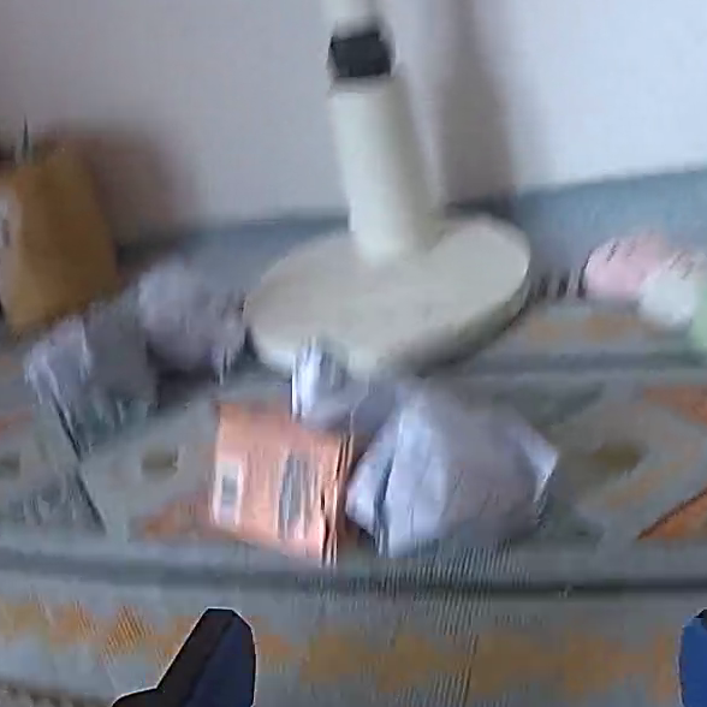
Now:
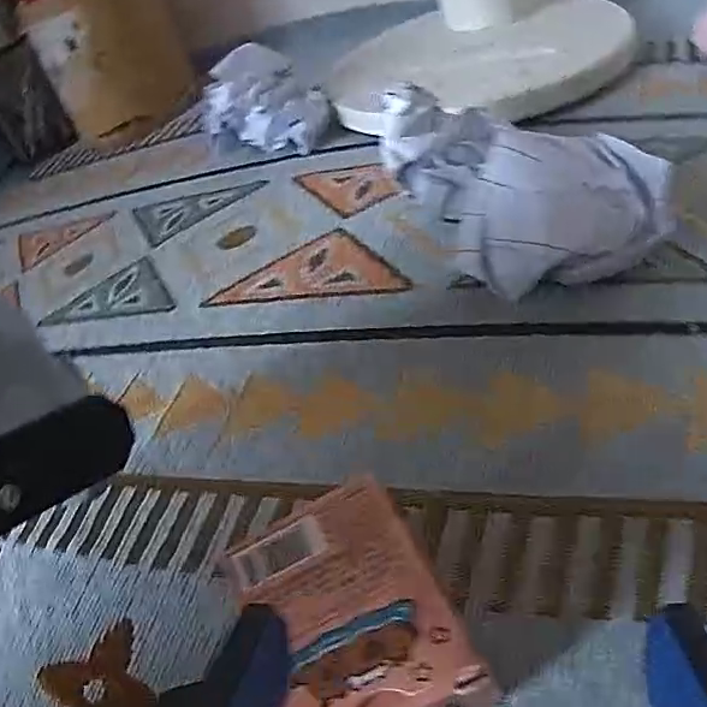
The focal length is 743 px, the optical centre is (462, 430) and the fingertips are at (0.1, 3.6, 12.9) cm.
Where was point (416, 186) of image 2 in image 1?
[322, 438]
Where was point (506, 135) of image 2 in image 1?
[407, 399]
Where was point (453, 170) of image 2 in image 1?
[356, 430]
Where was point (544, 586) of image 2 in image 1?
out of view
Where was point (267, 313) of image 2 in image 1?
[190, 547]
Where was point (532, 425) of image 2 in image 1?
[424, 677]
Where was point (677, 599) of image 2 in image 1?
out of view
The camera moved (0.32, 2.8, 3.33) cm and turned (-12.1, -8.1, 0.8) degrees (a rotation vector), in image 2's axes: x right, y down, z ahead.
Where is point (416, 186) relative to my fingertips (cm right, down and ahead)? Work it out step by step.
Match in image 1: (322, 438)
Lens distortion: too large to triangulate
Estimated depth ≈ 23.5 cm
Right of the camera ≈ -1.5 cm
Down from the camera ≈ -8.0 cm
Offset = (right, down, depth) - fingertips = (-1.5, -8.0, 23.5) - (0.1, 3.6, 12.9) = (-1.6, -11.6, 10.6) cm
Is that point where the fingertips would close? no
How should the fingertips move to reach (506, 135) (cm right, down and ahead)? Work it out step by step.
Match in image 1: (407, 399)
Lens distortion: too large to triangulate
Estimated depth ≈ 20.6 cm
Right of the camera ≈ 1.3 cm
Down from the camera ≈ -8.7 cm
Offset = (right, down, depth) - fingertips = (1.3, -8.7, 20.6) - (0.1, 3.6, 12.9) = (1.2, -12.3, 7.7) cm
Is that point where the fingertips would close? no
